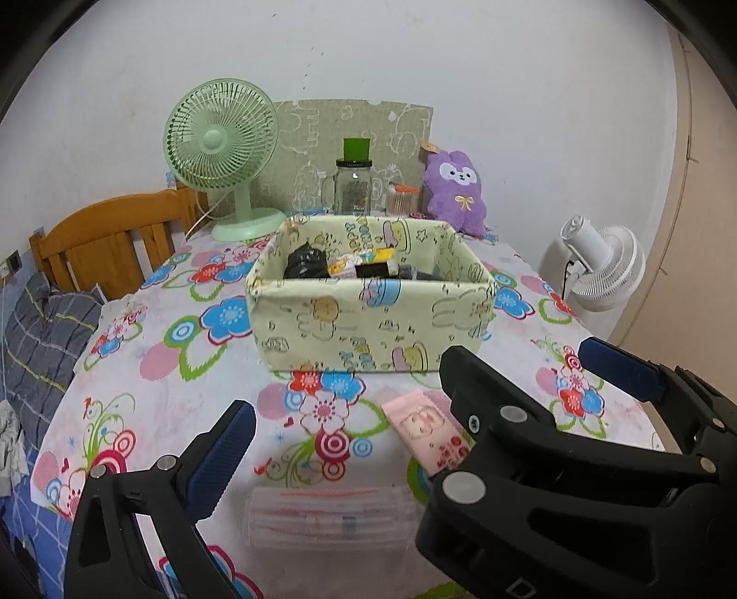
> How far off is the purple plush rabbit at pixel (454, 191) from whoever took this picture? A rough figure will do.
54 centimeters
> How far from the camera would you say the pink packet at pixel (426, 431) is? A rough figure will do.
20 centimeters
> Does the green desk fan at pixel (221, 152) lie farther from the camera than the pale green fabric box at pixel (369, 318)?
yes
> Quick one: depth of the green lid at pixel (356, 149)? A rough figure will do.
47 centimeters
